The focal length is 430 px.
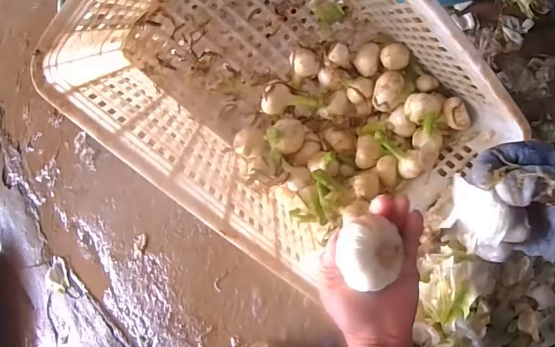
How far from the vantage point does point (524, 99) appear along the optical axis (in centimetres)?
64.6

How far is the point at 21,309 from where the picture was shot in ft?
3.679

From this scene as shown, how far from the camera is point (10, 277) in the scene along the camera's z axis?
3.778 feet

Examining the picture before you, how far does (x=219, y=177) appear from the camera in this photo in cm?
57.6

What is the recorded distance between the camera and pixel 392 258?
1.069ft

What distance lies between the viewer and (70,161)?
110.7 centimetres

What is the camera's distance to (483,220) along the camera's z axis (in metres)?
0.246

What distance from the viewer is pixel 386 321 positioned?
1.047 feet

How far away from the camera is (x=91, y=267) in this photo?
1007mm
